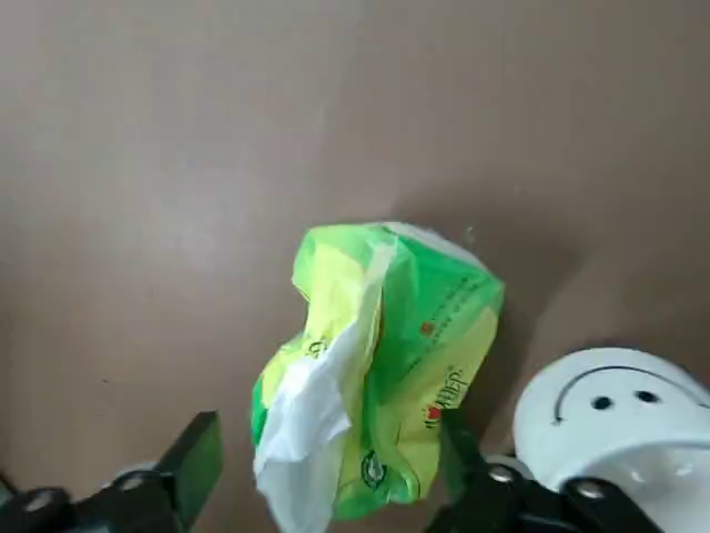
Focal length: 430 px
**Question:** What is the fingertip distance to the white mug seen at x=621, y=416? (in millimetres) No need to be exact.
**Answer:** roughly 98 millimeters

